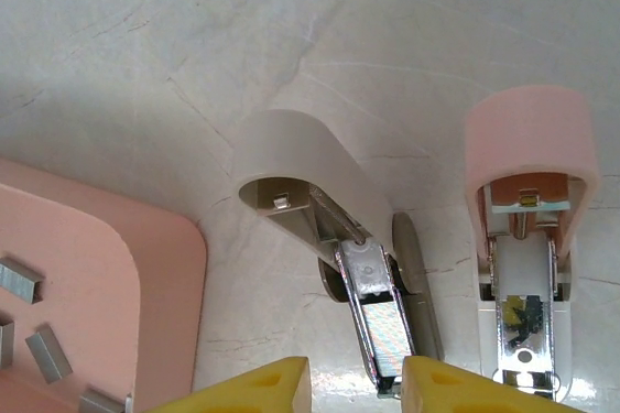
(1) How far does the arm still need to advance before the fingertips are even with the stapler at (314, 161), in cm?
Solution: 1.5
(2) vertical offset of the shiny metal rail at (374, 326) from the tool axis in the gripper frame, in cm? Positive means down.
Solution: 2.1
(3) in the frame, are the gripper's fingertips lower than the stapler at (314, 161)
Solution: yes
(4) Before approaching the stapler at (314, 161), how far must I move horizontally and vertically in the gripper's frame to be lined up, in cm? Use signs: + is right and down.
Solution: (-0.8, -4.4)
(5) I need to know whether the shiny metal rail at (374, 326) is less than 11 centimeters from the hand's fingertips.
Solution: yes
